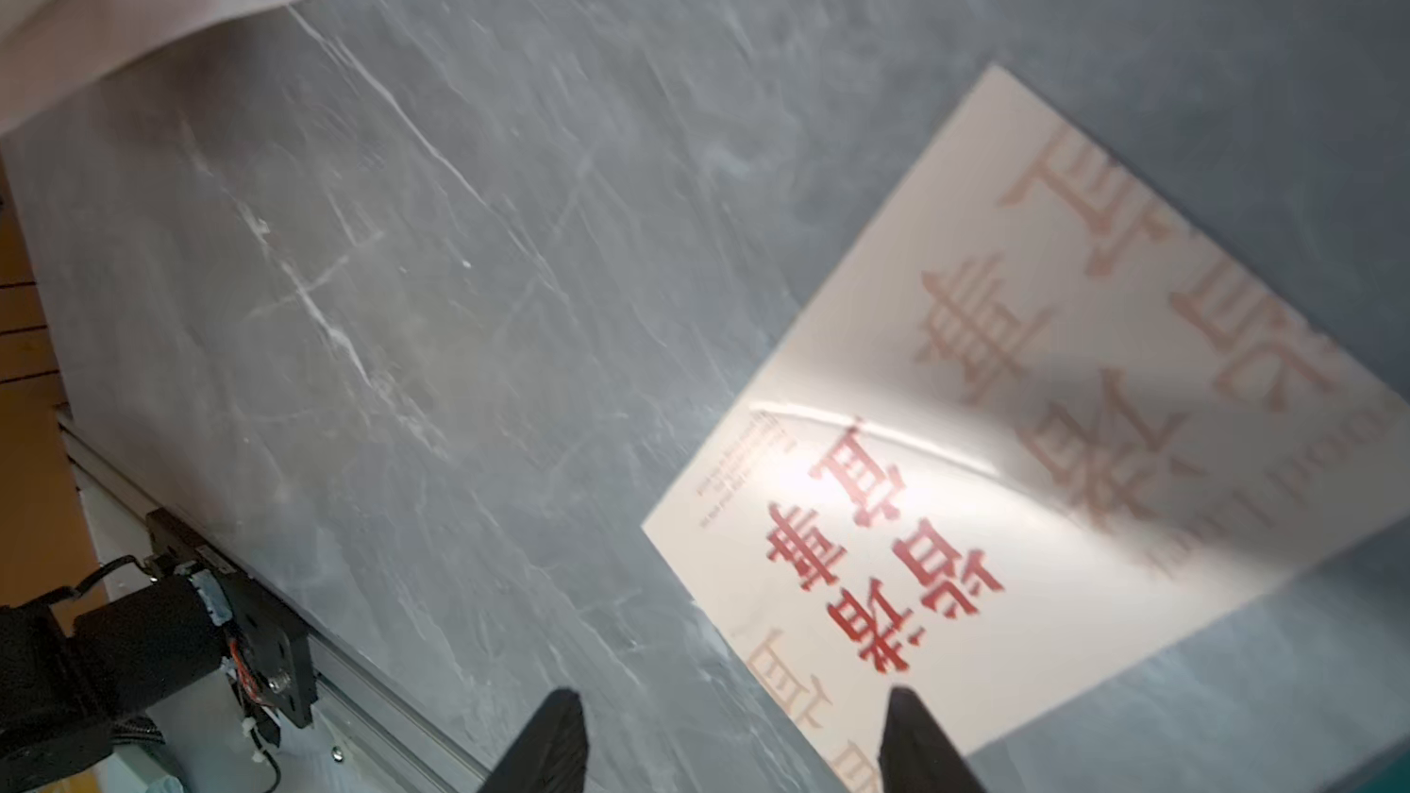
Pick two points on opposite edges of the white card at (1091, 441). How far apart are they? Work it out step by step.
Physical span ≈ 14.5 cm
Endpoints: (826, 759), (1238, 265)
Span in pixels = √((1238 − 826)² + (759 − 265)²) = 643 px
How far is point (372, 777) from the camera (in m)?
0.352
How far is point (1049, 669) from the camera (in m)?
0.134
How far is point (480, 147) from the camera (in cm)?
19.2
